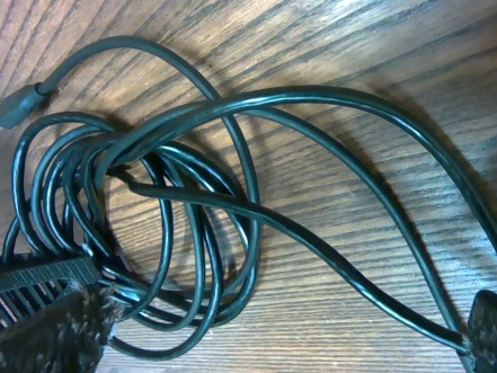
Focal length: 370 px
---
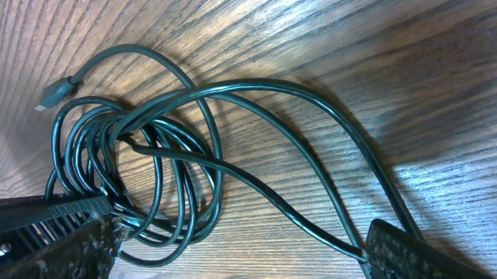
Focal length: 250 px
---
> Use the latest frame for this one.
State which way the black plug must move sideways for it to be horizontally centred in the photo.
Right
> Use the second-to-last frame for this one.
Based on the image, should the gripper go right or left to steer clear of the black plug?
Right
